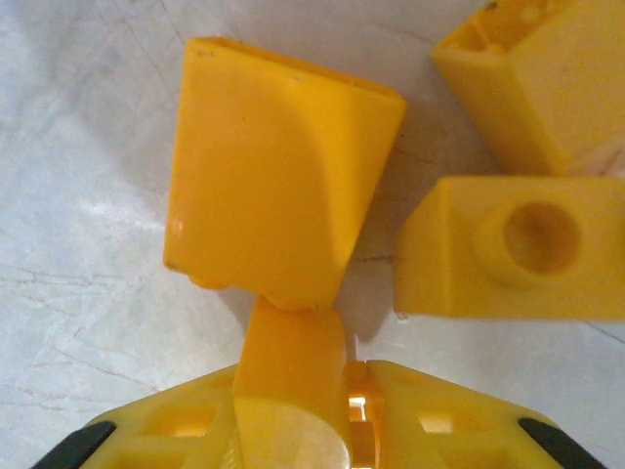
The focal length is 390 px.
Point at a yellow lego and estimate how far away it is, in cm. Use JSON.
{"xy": [525, 248], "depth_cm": 3.9}
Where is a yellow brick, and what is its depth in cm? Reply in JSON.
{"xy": [285, 141], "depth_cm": 5.6}
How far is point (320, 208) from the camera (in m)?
0.060
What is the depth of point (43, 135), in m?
0.074
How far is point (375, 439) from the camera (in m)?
0.072
